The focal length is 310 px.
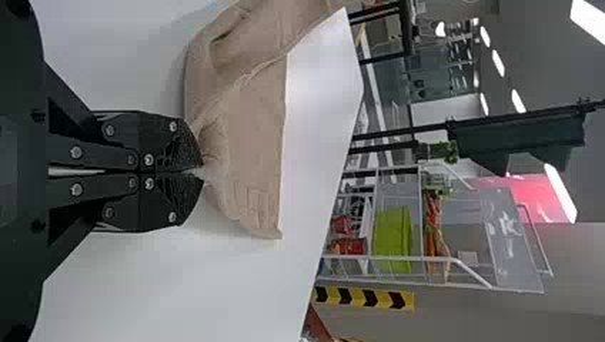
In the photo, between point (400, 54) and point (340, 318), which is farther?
point (340, 318)

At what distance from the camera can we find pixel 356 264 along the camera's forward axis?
7.254ft

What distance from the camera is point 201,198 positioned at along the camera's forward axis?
0.340m

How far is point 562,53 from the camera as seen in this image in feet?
14.156

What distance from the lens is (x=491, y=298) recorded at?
6.338 feet

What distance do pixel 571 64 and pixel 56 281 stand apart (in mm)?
5553

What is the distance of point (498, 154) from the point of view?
211.5 cm

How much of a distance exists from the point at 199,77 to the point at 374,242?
1604 millimetres

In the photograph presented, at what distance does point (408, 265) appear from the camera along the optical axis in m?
1.659

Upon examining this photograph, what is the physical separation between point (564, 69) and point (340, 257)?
185.54 inches

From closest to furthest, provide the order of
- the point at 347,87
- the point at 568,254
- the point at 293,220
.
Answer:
the point at 293,220 < the point at 347,87 < the point at 568,254

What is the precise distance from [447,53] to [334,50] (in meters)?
11.162

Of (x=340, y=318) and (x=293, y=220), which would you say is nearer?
(x=293, y=220)

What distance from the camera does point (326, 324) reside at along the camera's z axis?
2623 millimetres

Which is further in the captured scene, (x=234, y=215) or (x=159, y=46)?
(x=234, y=215)

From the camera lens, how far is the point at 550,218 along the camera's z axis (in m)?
2.237

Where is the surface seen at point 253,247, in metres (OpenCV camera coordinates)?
(-0.073, 0.105, 0.419)

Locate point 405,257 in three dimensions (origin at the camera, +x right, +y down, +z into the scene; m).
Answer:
(0.502, 0.446, 1.572)

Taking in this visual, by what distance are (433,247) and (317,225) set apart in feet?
3.908

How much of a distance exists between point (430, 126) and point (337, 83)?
65.08 inches

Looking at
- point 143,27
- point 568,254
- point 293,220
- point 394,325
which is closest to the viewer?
point 143,27

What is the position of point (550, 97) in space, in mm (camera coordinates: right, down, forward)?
(3839, -1142, 4849)

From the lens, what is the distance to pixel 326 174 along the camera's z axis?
706 mm
